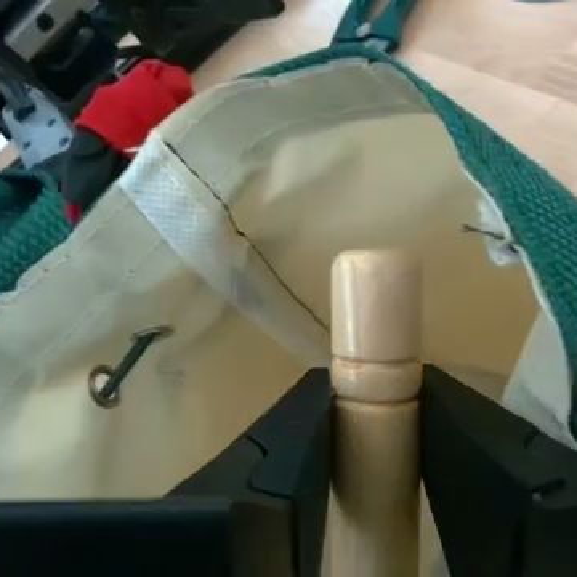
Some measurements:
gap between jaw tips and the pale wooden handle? 0.030 m
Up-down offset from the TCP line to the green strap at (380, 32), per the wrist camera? 0.100 m up
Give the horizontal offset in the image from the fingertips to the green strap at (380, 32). 0.029 m to the right
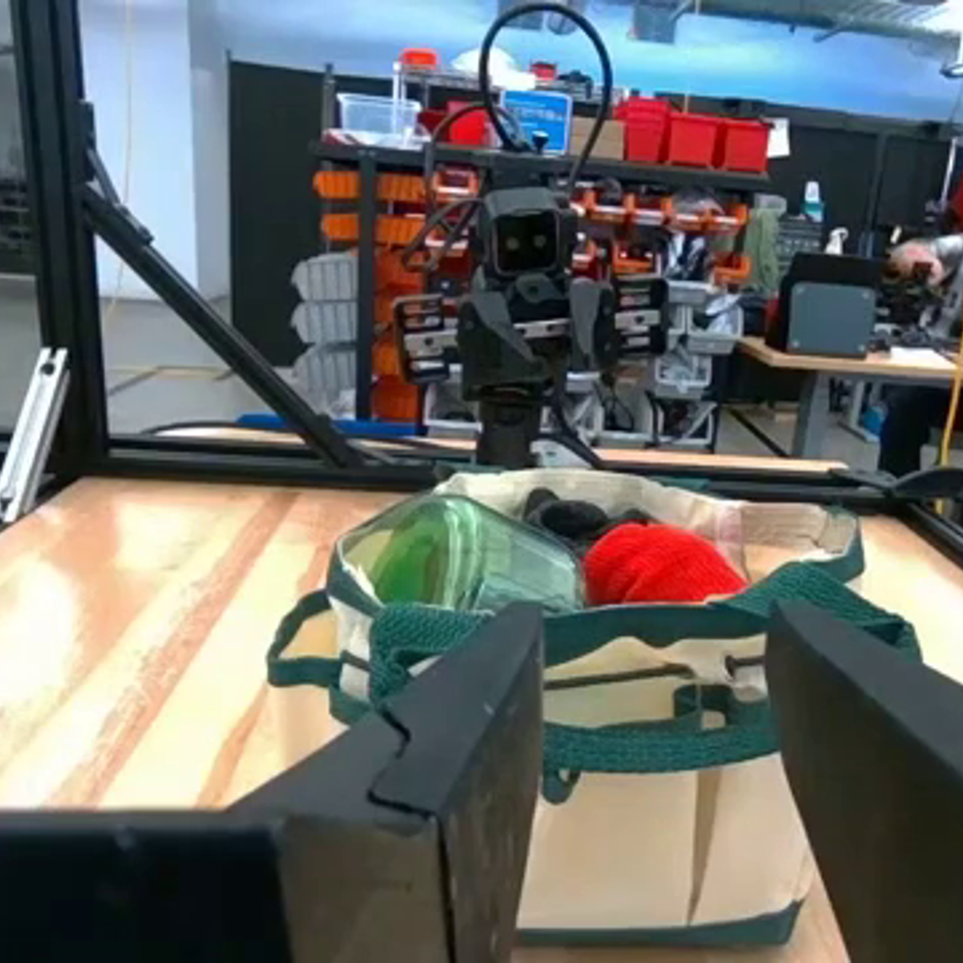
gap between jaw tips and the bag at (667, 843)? 0.195 m
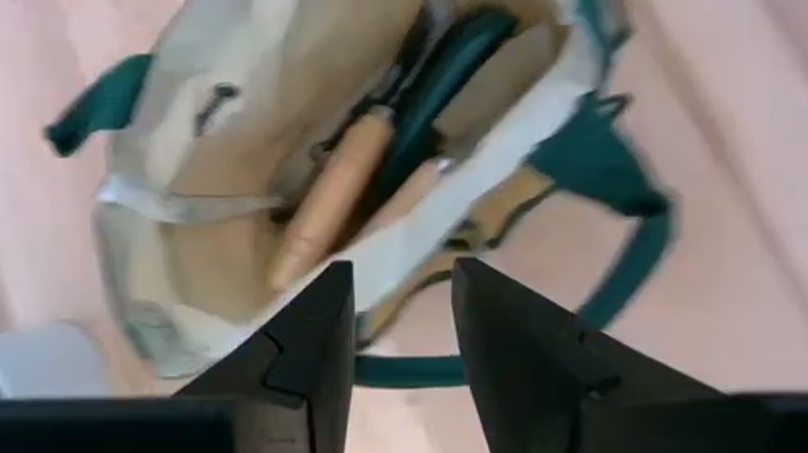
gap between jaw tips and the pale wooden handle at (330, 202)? 0.134 m
